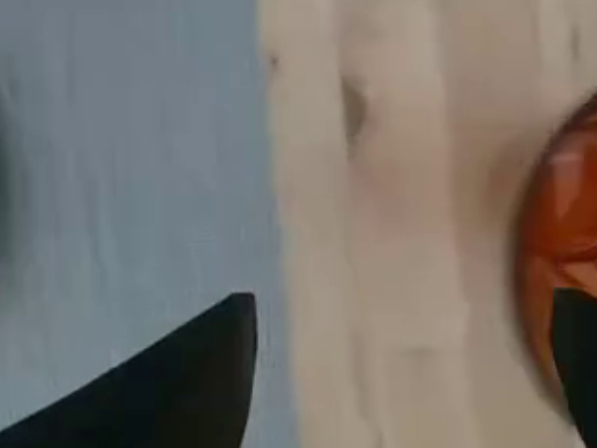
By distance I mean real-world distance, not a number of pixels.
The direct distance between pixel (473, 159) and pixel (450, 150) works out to 0.01m.
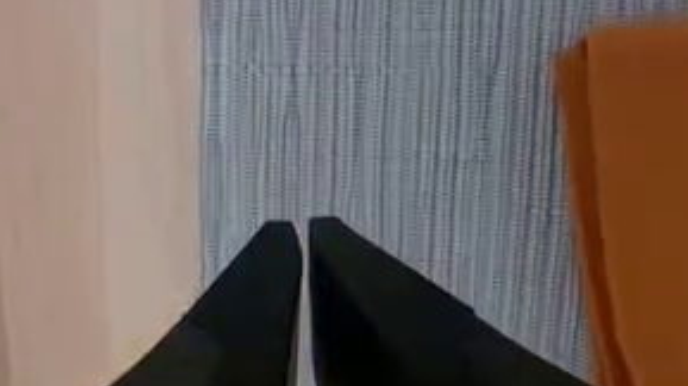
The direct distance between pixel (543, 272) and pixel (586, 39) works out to 0.06m.
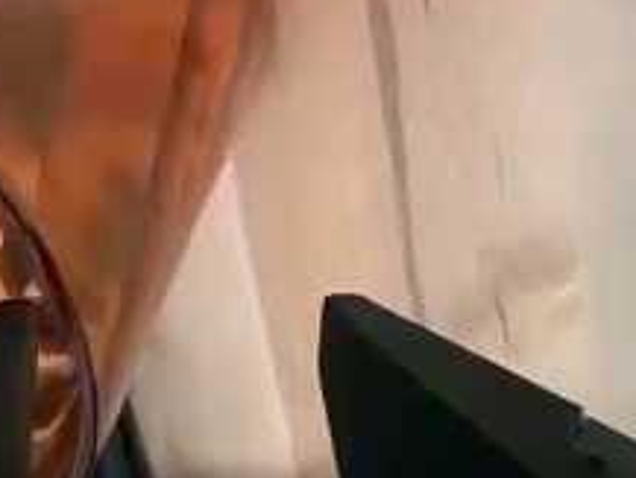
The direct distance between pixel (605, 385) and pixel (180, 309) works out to 0.12m.
